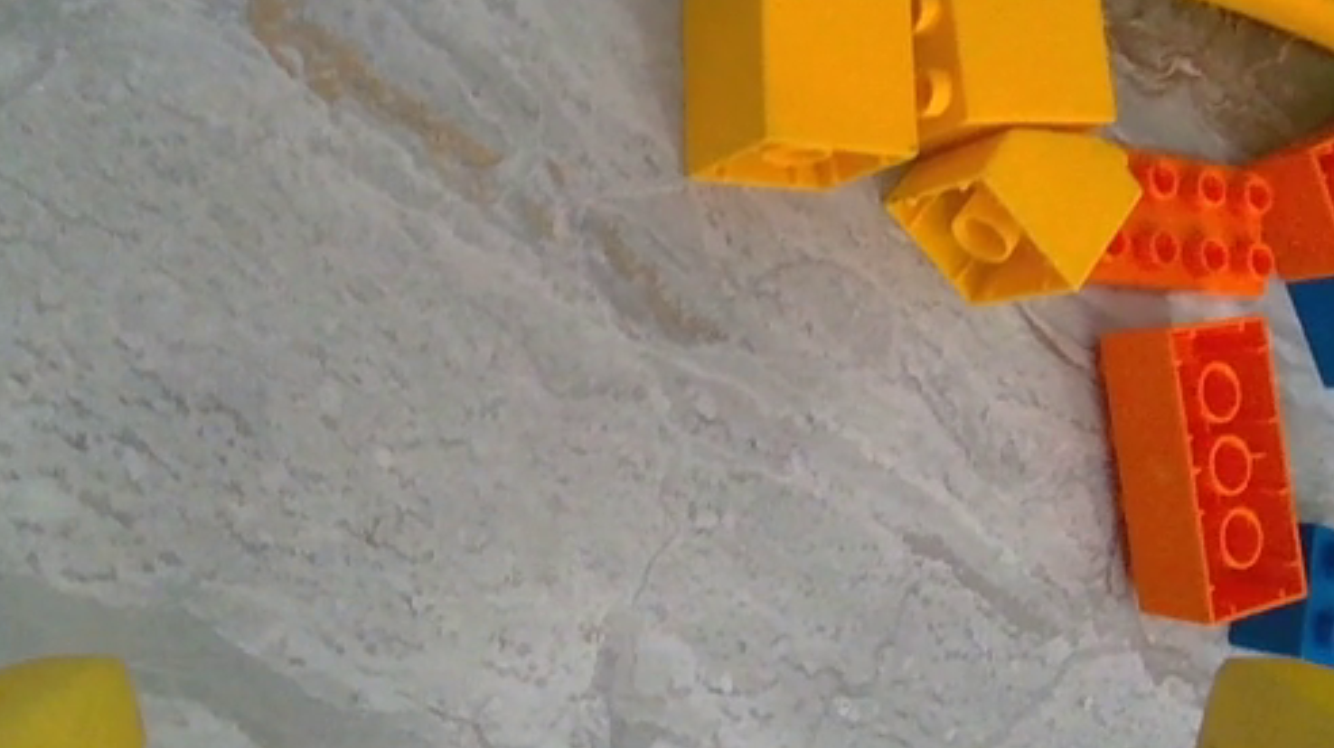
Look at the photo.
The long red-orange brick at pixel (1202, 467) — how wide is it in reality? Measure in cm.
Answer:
3.8 centimeters wide.
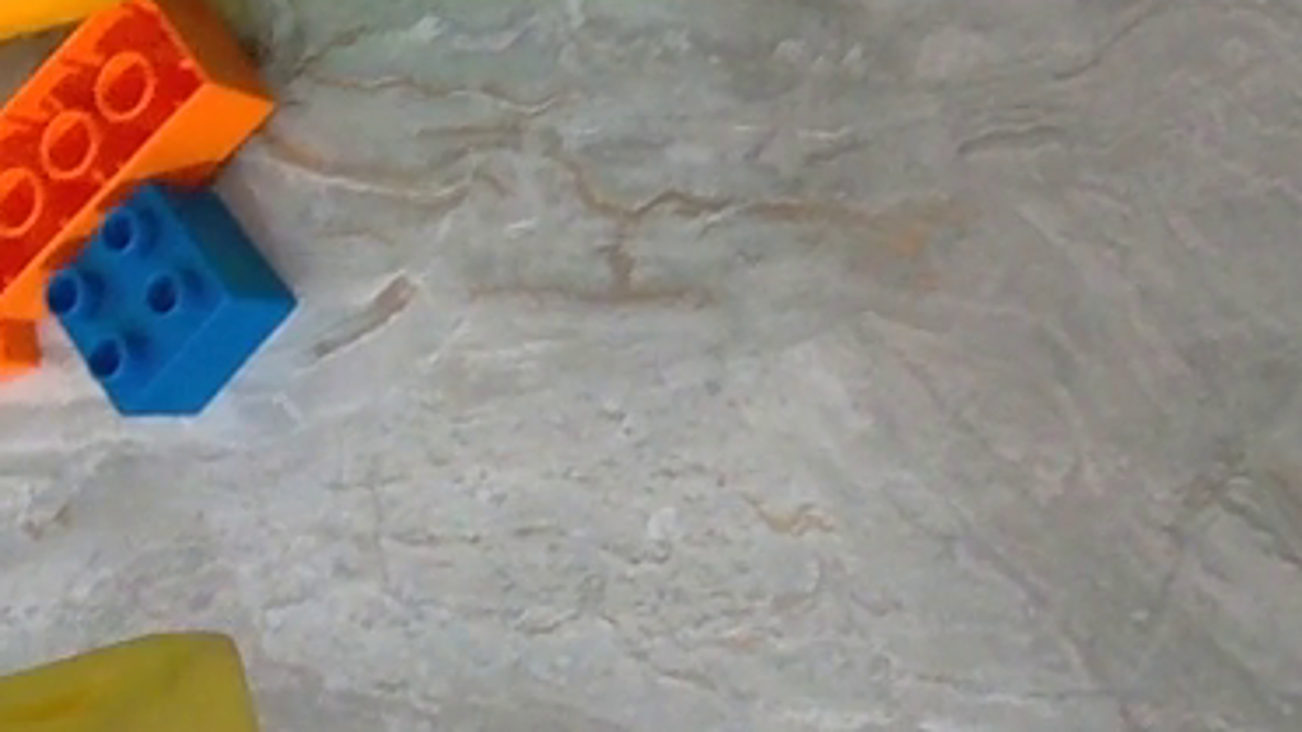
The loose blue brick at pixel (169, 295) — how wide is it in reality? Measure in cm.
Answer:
3.6 centimeters wide.
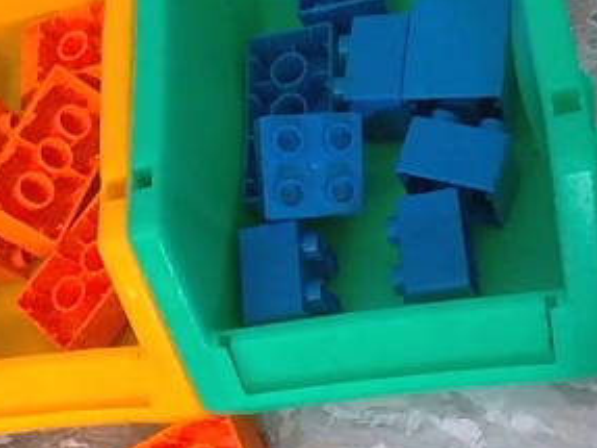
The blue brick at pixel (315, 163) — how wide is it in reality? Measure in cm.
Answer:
3.2 centimeters wide.
